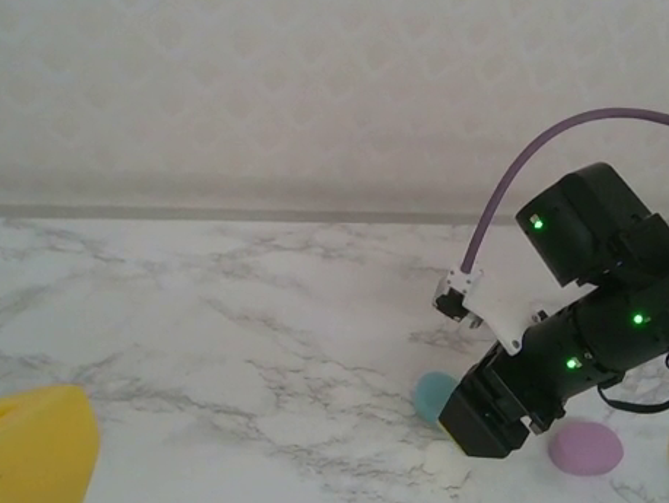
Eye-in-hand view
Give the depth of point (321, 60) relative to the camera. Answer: It's about 21.6 in away.
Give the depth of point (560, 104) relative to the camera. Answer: It's about 24.7 in away.
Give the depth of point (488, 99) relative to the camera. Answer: It's about 24.0 in away.
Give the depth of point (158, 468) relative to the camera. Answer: It's about 16.7 in away.
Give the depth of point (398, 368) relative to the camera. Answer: It's about 20.5 in away.
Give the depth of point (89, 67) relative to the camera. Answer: It's about 20.5 in away.
